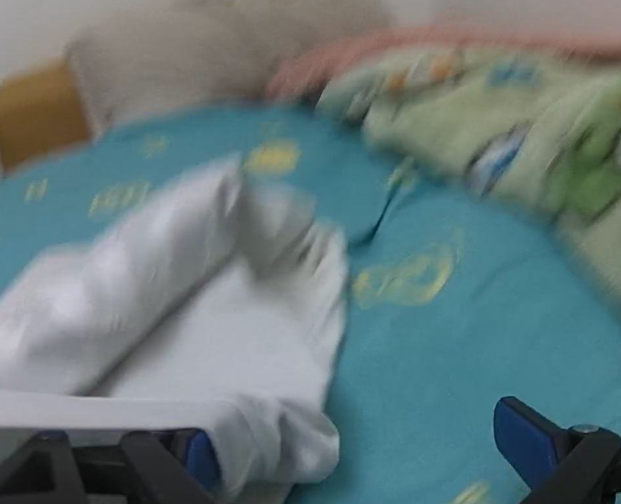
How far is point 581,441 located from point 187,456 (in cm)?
8.0

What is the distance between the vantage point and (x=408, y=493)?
19.9 centimetres

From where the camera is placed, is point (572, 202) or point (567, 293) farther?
point (572, 202)

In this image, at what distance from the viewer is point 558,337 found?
0.282 m

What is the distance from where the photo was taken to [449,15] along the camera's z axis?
109.3 centimetres

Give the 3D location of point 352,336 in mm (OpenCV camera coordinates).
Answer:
(27, 55, 314)

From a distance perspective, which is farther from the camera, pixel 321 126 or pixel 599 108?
pixel 321 126

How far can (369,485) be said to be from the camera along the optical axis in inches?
8.07

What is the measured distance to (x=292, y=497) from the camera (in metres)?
0.201

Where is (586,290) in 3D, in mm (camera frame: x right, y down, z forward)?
(200, 26, 314)

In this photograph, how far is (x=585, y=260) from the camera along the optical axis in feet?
1.073

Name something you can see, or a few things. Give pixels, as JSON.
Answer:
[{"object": "white garment", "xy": [232, 329]}]

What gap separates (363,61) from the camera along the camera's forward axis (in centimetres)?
64.3

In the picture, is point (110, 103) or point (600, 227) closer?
point (600, 227)

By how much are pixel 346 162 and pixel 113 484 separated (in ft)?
1.779

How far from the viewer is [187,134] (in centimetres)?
77.3

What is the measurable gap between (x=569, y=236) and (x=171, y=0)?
92.1cm

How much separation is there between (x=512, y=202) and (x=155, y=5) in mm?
859
